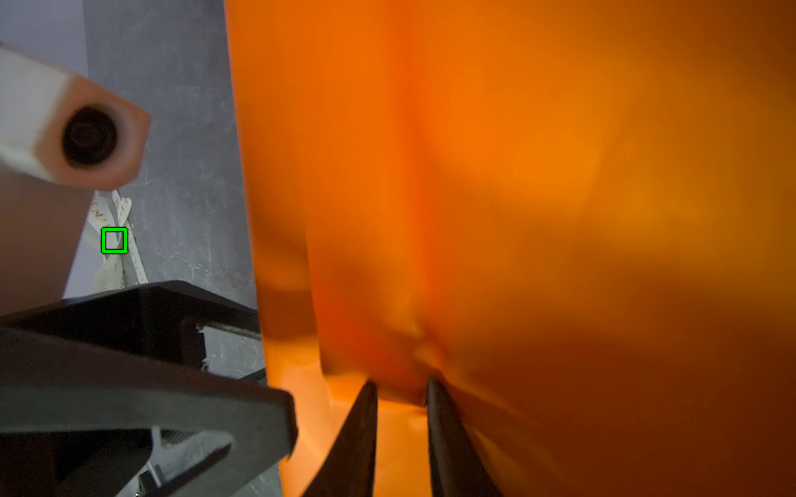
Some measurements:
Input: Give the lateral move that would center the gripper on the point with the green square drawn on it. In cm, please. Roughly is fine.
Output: 36 cm to the left
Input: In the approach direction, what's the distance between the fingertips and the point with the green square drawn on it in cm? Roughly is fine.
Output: 26 cm
